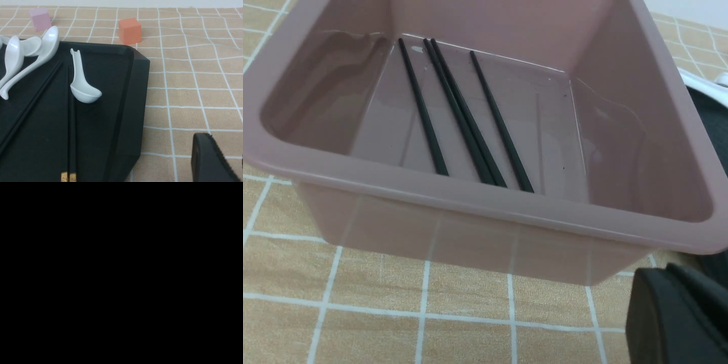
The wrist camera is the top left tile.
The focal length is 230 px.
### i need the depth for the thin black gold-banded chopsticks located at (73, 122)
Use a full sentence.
From the viewpoint of this photo, the thin black gold-banded chopsticks located at (73, 122) is 30.9 centimetres away.

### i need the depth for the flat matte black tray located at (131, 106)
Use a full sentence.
From the viewpoint of this photo, the flat matte black tray located at (131, 106) is 29.3 centimetres away.

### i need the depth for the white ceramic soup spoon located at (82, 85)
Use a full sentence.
From the viewpoint of this photo, the white ceramic soup spoon located at (82, 85) is 34.5 centimetres away.

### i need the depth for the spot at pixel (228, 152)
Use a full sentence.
From the viewpoint of this photo, the spot at pixel (228, 152) is 26.4 centimetres away.

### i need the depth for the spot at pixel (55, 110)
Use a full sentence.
From the viewpoint of this photo, the spot at pixel (55, 110) is 33.0 centimetres away.

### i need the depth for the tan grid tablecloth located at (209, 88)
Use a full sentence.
From the viewpoint of this photo, the tan grid tablecloth located at (209, 88) is 35.5 centimetres away.

